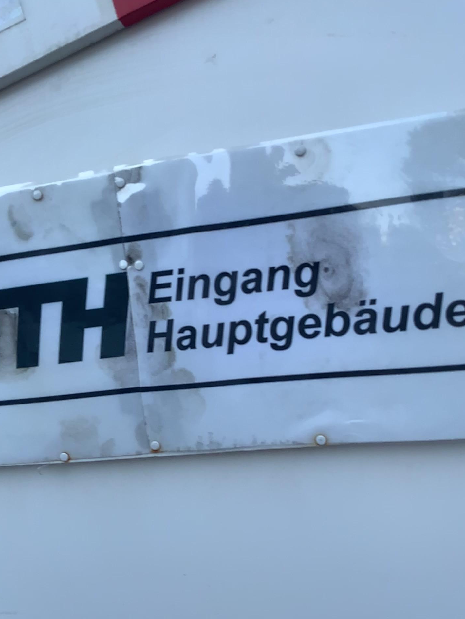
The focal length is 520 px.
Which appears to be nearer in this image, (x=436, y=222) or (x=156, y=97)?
(x=436, y=222)

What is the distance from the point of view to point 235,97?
569 millimetres

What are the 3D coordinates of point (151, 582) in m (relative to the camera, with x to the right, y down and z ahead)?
(-0.09, 0.30, 0.58)

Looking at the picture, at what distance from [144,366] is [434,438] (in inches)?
11.8

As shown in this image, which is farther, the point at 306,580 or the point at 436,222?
the point at 306,580

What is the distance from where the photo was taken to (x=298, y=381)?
52 centimetres

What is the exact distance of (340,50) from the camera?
547 millimetres

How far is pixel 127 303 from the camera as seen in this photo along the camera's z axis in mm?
550

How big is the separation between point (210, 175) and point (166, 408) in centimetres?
24

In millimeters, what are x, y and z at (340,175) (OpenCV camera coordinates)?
(104, -129, 500)

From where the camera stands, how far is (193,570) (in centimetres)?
57

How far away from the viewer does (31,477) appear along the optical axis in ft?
2.02

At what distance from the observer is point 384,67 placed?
21.2 inches

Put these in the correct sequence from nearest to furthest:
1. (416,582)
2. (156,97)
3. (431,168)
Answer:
(431,168) → (416,582) → (156,97)

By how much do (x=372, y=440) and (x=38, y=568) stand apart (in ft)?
1.36

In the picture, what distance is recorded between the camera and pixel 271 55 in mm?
562

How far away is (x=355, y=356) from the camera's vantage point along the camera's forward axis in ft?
1.66

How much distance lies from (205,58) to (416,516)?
537 millimetres

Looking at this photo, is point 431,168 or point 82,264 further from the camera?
point 82,264

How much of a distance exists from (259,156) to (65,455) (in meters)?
0.39

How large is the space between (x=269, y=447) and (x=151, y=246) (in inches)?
9.5

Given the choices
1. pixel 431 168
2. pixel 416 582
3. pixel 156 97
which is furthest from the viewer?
pixel 156 97

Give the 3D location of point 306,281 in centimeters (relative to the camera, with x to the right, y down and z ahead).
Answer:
(7, -3, 51)
